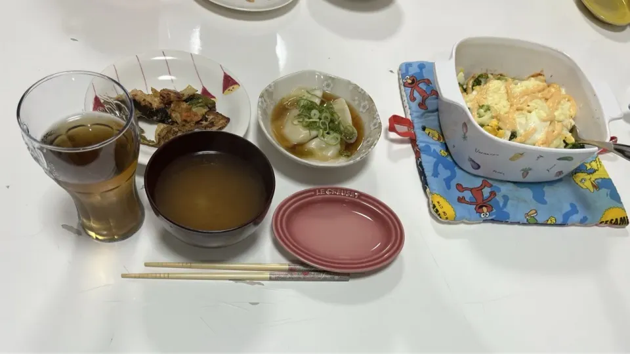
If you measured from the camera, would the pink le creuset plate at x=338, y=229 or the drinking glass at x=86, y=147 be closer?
the drinking glass

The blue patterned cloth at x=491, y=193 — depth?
70.9 centimetres

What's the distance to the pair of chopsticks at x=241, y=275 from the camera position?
61.6 centimetres

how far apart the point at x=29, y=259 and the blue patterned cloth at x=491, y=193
45.7 centimetres

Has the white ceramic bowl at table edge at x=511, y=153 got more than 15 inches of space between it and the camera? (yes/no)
yes

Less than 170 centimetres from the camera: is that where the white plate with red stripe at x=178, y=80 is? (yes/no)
yes

